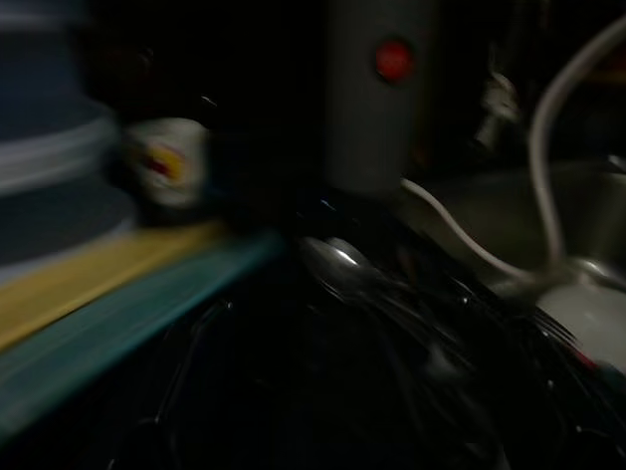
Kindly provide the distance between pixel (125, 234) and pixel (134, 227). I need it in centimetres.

Just about 1.5 centimeters.

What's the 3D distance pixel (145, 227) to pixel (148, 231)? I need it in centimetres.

Estimated: 0.9 centimeters.

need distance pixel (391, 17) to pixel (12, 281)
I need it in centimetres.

Just about 42.1 centimeters.

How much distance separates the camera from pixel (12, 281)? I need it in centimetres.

The camera is 32.1 centimeters from pixel (12, 281).

